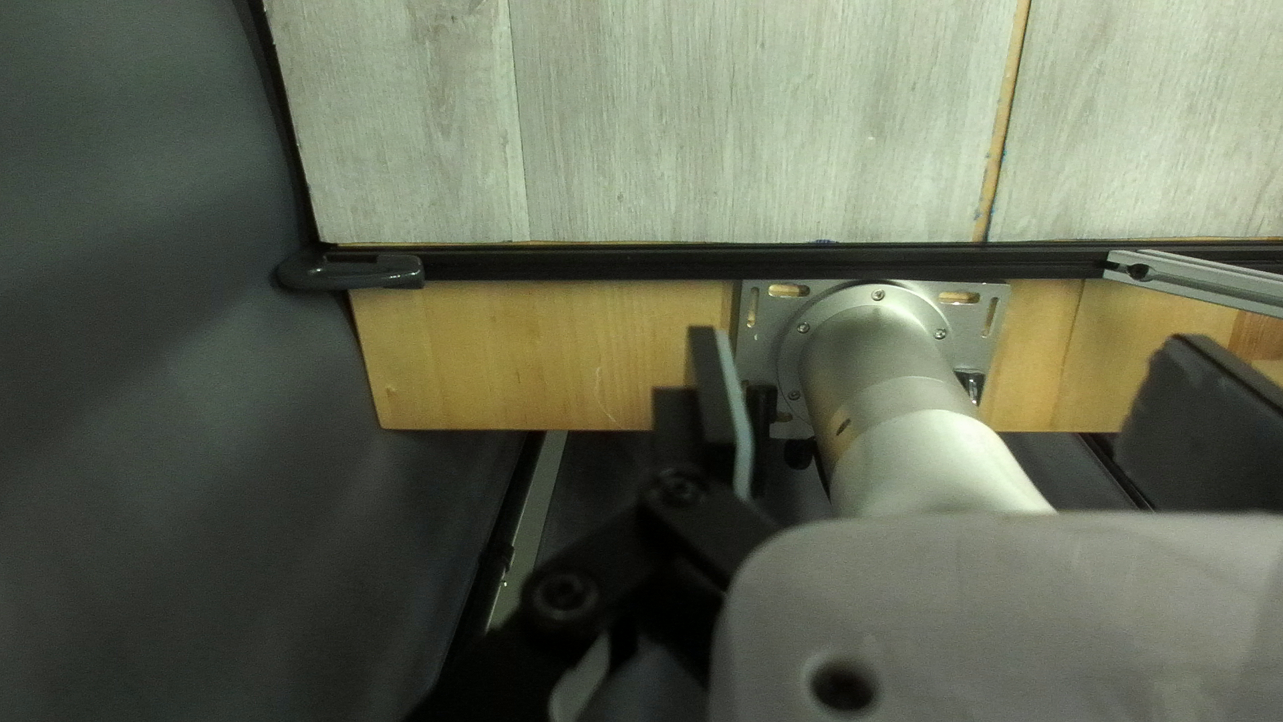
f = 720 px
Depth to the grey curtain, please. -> 40 centimeters
